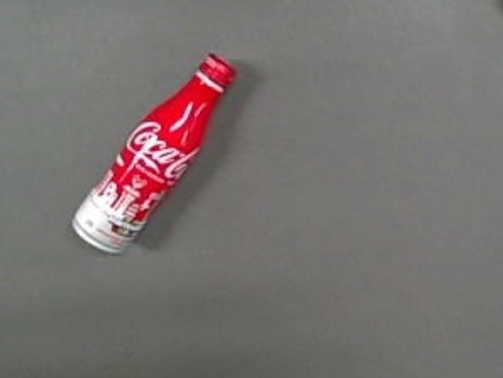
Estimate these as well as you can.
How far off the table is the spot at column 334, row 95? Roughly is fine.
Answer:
0 inches
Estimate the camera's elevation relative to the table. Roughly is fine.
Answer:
23 inches
